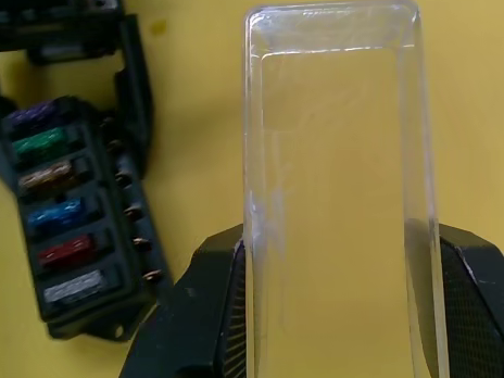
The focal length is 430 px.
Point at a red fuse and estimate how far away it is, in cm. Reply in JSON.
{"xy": [76, 250], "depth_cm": 15.3}
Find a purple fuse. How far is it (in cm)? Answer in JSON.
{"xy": [36, 116], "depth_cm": 17.5}
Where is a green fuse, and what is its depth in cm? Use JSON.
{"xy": [46, 146], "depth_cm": 17.0}
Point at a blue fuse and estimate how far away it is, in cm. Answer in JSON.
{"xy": [62, 216], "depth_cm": 15.9}
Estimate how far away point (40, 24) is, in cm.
18.2
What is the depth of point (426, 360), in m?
0.08
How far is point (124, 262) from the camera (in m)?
0.15
